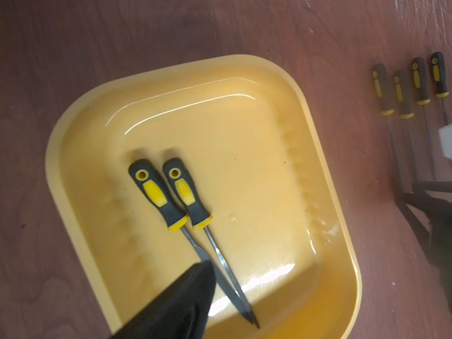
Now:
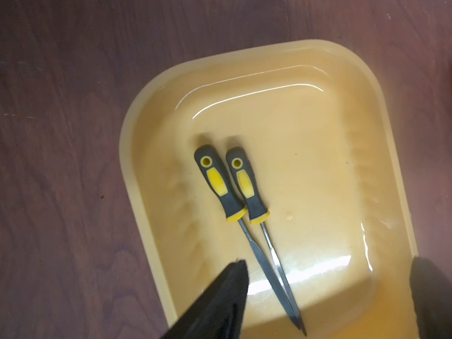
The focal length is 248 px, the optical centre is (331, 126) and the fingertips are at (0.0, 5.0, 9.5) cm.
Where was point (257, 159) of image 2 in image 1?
[195, 168]
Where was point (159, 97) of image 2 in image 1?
[86, 116]
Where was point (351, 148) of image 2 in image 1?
[287, 149]
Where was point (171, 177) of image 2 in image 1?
[104, 194]
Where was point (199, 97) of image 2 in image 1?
[130, 113]
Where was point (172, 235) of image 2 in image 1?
[110, 251]
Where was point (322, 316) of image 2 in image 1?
[274, 307]
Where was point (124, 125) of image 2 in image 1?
[49, 146]
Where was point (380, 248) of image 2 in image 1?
[321, 234]
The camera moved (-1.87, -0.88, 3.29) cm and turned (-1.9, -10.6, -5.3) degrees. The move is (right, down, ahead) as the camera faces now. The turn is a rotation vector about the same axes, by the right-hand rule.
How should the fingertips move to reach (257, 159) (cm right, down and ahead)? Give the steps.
Same point in image 1: (195, 168)
Lens distortion: small, but non-square pixels can throw off triangulation
Depth ≈ 21.8 cm
Right of the camera ≈ -6.5 cm
Down from the camera ≈ 2.7 cm
From the fingertips = (right, down, depth) - fingertips = (-6.5, 2.7, 21.8) - (0.0, 5.0, 9.5) = (-6.5, -2.3, 12.3) cm
Between the fingers? no
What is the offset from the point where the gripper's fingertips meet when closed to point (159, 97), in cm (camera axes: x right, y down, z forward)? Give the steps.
Same point in image 1: (86, 116)
Lens distortion: small
Corrected for the turn = (86, 116) rotated by (1.9, 10.6, 5.3) degrees = (165, 92)
Disparity in x = 165 - 159 = 6 px, too small to triangulate
Depth ≈ 14.9 cm
Right of the camera = (x - centre x) × depth / focal length = (159 - 331) × 14.9 / 248 = -10.3 cm
Down from the camera = (y - centre y) × depth / focal length = (97 - 126) × 14.9 / 248 = -1.7 cm
From the fingertips = (right, down, depth) - fingertips = (-10.3, -1.7, 14.9) - (0.0, 5.0, 9.5) = (-10.3, -6.7, 5.4) cm
Between the fingers? no
